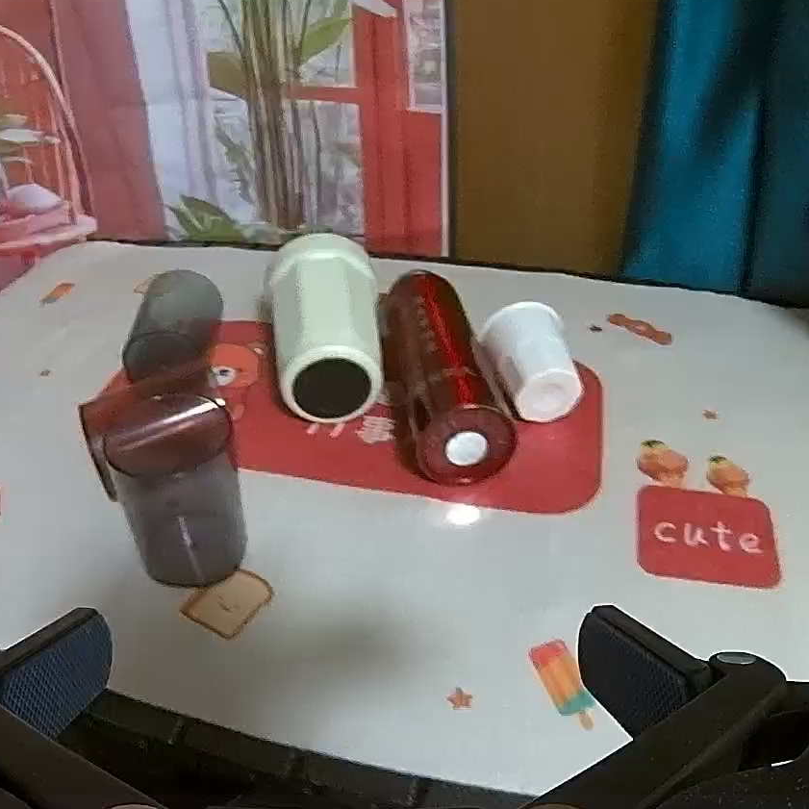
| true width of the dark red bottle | 0.056 metres. |
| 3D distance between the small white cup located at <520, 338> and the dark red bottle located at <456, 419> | 0.095 metres. |
